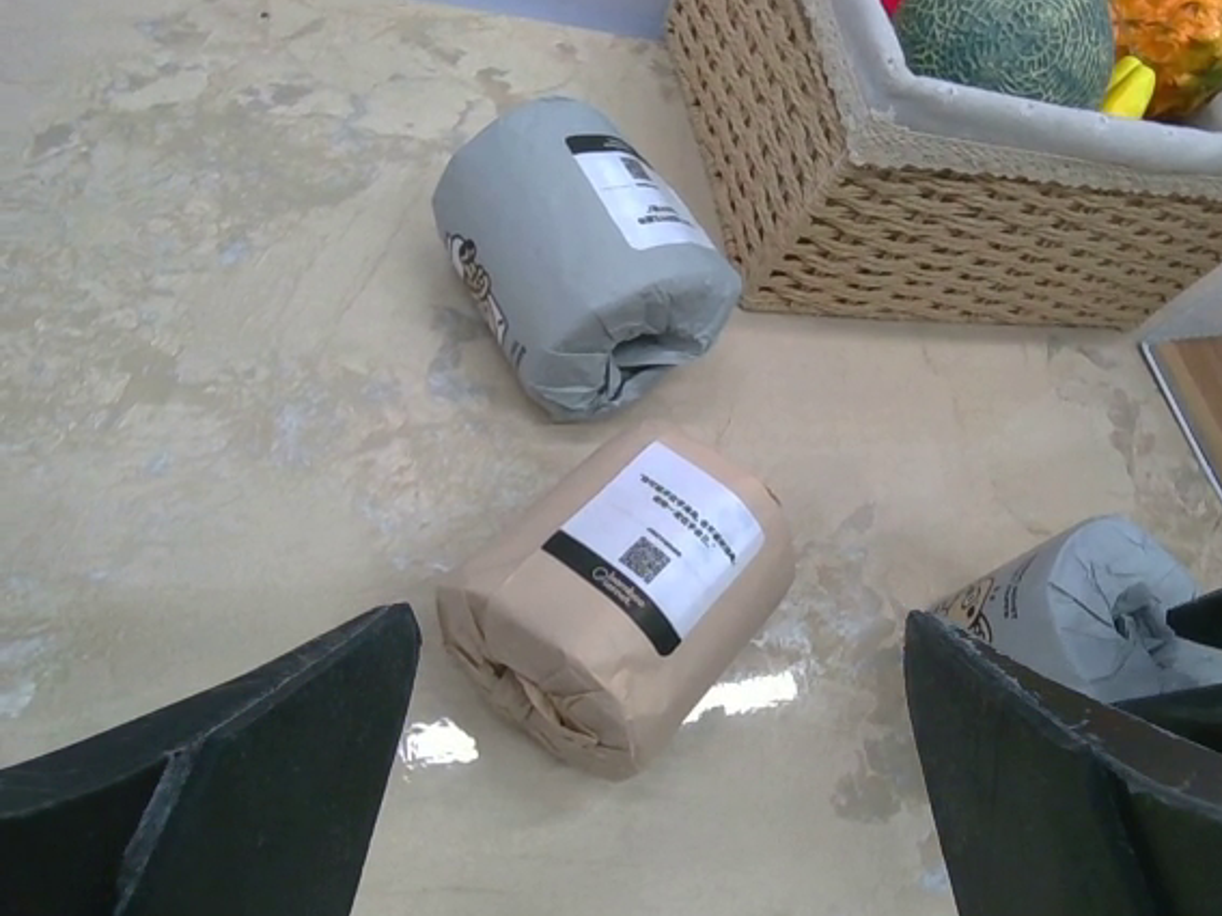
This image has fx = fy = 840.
<question>Sanity check: how long is the tan roll near <606, 611> really? Round it.</question>
<answer>14cm</answer>
<question>4.7cm of clearance, enough for the tan roll near <606, 611>? Return a boolean.</question>
<answer>false</answer>
<question>Which is nearer to us in this shot, the tan roll near <606, 611> or the grey paper towel roll near <600, 287>?</question>
<answer>the tan roll</answer>
<question>i need the depth for the green fruit
Round it.</question>
<answer>40cm</answer>
